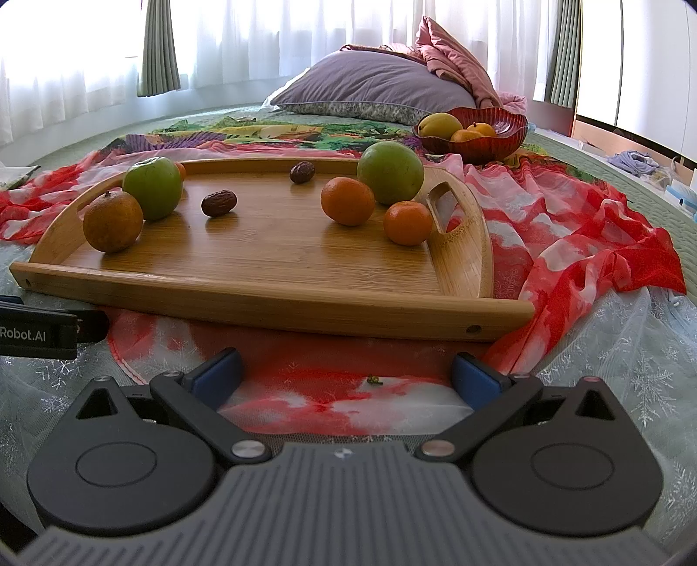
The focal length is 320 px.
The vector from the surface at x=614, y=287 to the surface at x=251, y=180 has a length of 363 mm.
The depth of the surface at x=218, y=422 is 64 mm.
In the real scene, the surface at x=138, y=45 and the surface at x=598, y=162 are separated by 2105 mm, point to point.
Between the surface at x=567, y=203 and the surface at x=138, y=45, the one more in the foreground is the surface at x=567, y=203.
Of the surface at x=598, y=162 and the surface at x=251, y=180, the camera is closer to the surface at x=251, y=180.
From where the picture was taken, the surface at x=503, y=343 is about 144 mm away.
